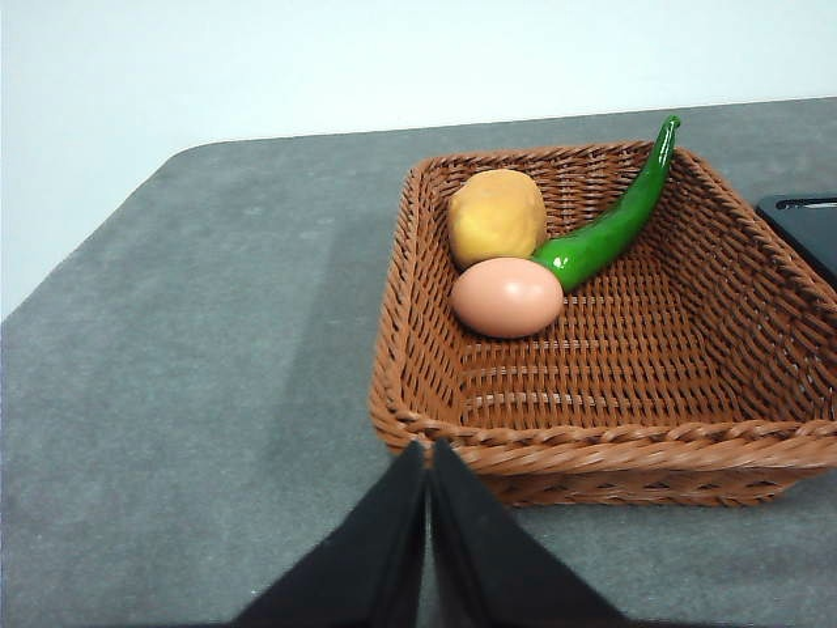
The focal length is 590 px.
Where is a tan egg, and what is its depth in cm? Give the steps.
Location: (509, 296)
Endpoints: (450, 298), (564, 298)
Apparent size = 564 − 450 = 114 px
Actual size ≈ 6.0 cm
Depth = focal length × actual size ÷ apparent size = 590 × 6.0 ÷ 114 = 31.1 cm
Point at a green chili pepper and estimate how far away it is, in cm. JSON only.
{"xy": [608, 223], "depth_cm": 37.2}
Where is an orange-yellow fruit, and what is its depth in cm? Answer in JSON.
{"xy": [497, 216], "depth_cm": 34.6}
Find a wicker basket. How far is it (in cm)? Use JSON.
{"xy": [615, 438], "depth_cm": 19.7}
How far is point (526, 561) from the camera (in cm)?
7.8
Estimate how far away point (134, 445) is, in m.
0.29
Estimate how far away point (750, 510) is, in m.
0.24
